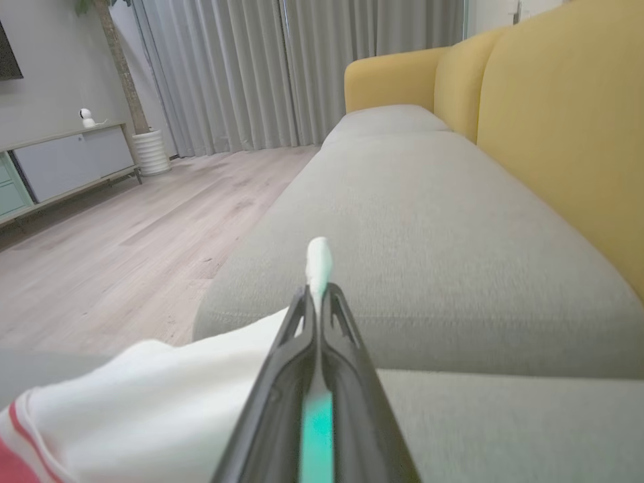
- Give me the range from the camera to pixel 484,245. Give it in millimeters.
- about 435 mm
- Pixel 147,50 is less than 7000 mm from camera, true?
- yes
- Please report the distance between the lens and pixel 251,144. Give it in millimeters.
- about 3579 mm
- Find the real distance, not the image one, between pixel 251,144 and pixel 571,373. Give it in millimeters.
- about 3589 mm
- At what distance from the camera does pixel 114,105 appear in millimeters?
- about 2849 mm
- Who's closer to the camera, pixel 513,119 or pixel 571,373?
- pixel 571,373
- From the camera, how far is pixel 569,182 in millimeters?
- about 577 mm
